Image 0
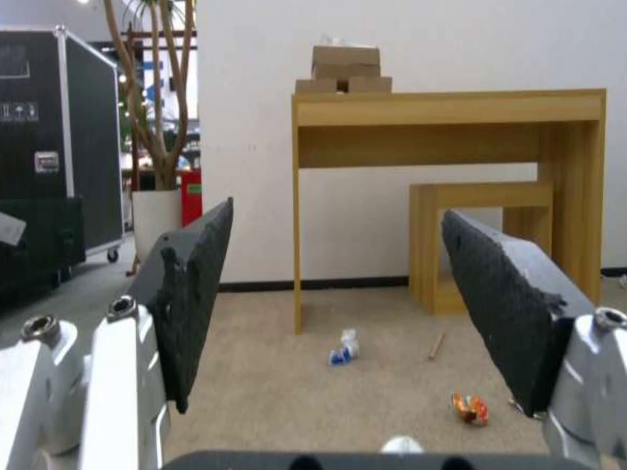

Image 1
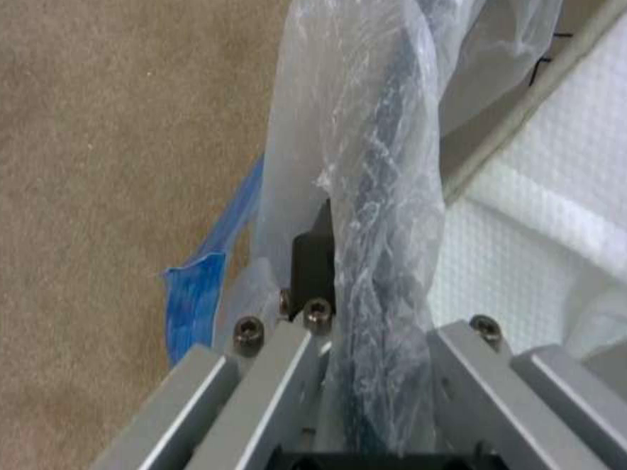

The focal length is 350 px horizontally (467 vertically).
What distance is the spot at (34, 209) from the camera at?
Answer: 35 centimetres
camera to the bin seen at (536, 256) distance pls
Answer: 17 centimetres
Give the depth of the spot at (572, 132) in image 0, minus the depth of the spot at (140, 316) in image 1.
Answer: 124 centimetres
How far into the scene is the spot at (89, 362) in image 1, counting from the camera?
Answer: 34 centimetres
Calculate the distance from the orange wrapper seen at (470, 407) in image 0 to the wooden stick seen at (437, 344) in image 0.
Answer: 42 centimetres
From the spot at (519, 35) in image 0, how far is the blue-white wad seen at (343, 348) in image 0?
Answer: 183 centimetres
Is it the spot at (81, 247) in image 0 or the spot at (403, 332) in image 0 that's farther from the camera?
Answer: The spot at (81, 247) in image 0
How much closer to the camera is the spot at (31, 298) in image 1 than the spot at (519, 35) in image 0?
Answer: 170 centimetres
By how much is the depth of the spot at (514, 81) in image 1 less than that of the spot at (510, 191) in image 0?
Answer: 146 centimetres
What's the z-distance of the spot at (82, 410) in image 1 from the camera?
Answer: 33 centimetres
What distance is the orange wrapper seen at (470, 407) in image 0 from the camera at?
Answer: 90 centimetres
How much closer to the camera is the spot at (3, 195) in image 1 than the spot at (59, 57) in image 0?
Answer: 187 centimetres
